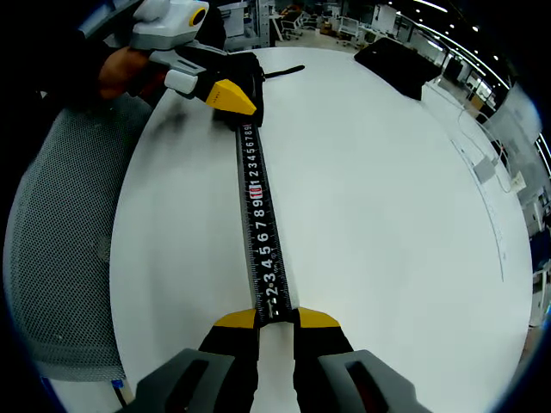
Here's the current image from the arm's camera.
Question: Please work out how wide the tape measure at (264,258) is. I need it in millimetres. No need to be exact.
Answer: 23

